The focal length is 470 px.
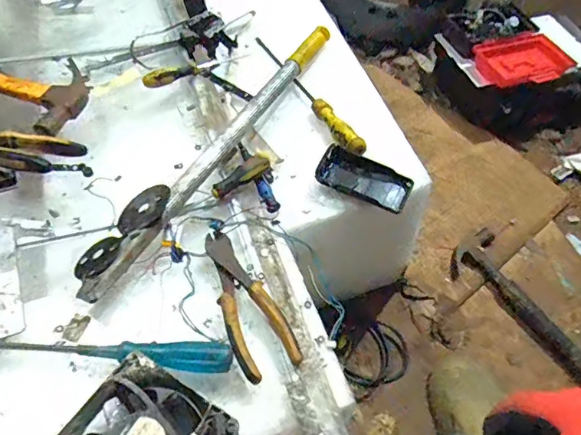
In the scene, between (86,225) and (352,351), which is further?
(352,351)

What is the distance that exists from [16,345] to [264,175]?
332 millimetres

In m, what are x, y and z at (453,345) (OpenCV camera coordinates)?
(0.280, 0.220, 0.809)

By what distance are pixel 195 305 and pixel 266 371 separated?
9.9cm

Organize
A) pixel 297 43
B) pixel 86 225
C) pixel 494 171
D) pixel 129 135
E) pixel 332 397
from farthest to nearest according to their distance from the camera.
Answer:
pixel 494 171, pixel 297 43, pixel 129 135, pixel 86 225, pixel 332 397

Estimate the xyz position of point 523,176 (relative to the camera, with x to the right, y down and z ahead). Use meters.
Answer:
(0.547, -0.096, 1.103)

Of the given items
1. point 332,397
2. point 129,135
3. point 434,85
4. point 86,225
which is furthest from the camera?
point 434,85

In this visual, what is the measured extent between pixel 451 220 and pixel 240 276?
0.611 metres

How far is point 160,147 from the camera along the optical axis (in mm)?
641

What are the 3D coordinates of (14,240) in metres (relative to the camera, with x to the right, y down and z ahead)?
(-0.302, 0.025, 0.516)

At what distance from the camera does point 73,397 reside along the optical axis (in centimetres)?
43.1

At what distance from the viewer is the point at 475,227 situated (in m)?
0.938

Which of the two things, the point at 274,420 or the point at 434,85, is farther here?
the point at 434,85

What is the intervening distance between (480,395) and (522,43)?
0.816 meters

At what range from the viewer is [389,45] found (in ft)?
4.308

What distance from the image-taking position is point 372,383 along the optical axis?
76.5 cm

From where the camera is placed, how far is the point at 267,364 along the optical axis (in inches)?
18.34

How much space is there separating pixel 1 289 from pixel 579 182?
114.1cm

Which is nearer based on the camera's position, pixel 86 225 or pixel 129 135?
pixel 86 225

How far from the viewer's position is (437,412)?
71.7cm

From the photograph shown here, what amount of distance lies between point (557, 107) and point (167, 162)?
0.965m

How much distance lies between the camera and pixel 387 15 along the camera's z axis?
131.5 cm

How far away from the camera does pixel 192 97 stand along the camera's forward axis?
68.8 cm
